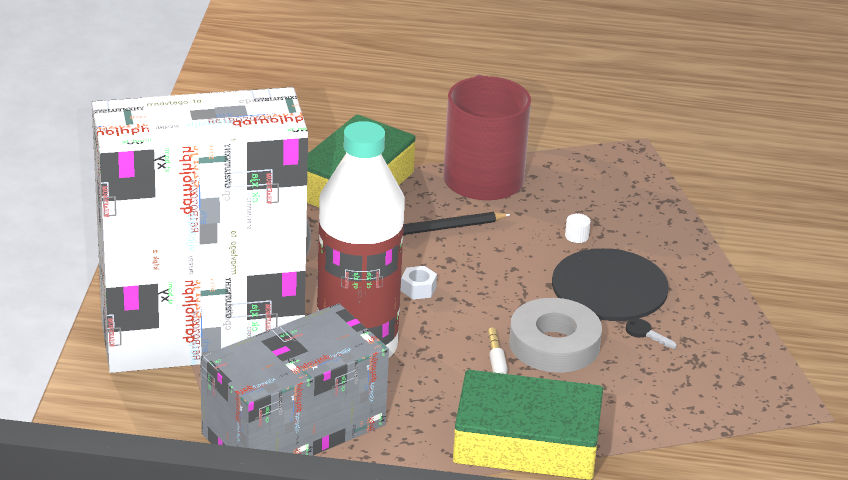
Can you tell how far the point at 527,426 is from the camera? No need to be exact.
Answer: 1.6 metres from the camera.
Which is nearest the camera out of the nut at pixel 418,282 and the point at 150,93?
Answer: The nut at pixel 418,282.
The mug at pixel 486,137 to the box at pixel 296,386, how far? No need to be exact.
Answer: My estimate is 0.4 metres.
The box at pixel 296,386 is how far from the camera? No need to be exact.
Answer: Close to 1.6 metres.
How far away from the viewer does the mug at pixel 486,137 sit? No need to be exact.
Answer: About 1.9 metres from the camera.
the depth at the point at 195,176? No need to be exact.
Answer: Roughly 1.6 metres.
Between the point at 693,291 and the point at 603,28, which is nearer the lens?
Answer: The point at 693,291 is closer to the camera.
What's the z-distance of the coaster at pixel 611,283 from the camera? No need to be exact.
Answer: Its depth is about 1.8 metres.
